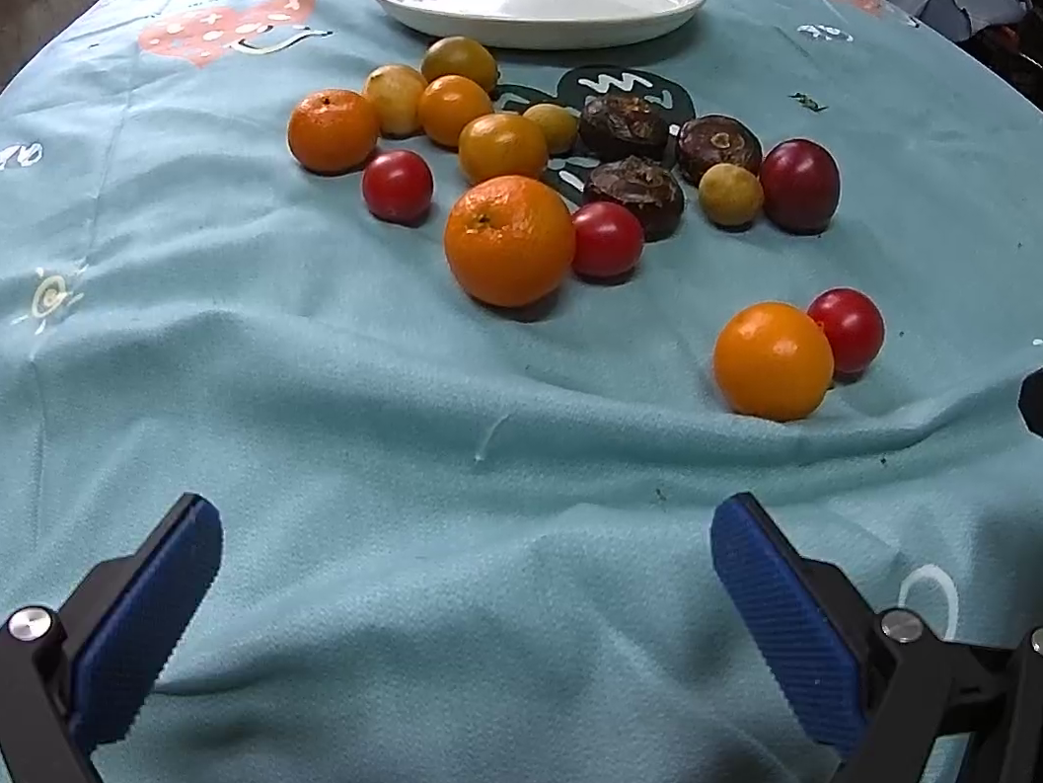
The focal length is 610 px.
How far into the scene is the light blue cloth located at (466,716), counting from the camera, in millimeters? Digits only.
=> 116
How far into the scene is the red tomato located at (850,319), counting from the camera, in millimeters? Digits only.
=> 175
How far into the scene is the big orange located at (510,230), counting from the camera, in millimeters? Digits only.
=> 194
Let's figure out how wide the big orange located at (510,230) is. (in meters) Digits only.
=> 0.044
